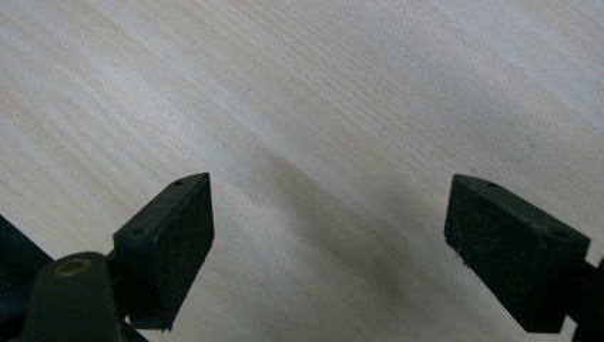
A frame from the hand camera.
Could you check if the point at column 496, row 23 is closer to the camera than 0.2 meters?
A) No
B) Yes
B
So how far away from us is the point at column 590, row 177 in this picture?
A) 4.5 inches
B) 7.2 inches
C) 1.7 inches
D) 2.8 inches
A
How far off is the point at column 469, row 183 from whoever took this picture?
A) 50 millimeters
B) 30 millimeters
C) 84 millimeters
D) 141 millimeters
C
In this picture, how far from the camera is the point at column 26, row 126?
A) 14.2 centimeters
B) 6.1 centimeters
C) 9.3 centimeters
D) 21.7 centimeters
A
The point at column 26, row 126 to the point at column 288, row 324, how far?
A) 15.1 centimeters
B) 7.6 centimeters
A
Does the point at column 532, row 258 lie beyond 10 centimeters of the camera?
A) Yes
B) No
B
